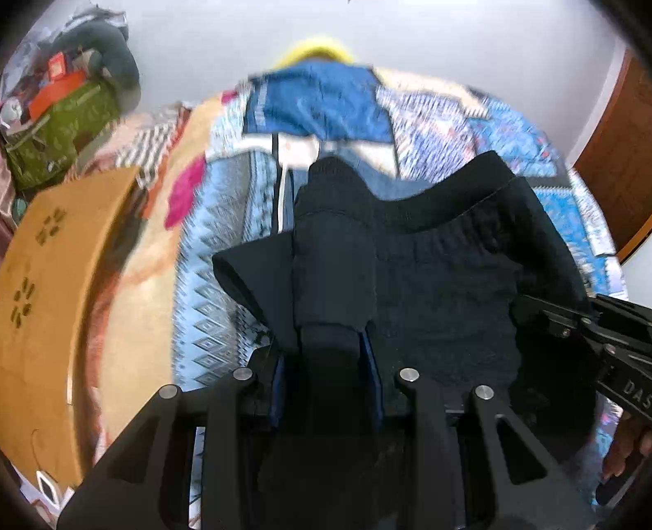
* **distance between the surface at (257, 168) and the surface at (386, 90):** 10.3in
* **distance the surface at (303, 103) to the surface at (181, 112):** 14.0in
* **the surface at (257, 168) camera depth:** 9.2in
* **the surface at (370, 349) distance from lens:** 3.3in
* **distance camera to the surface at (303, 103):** 11.2in
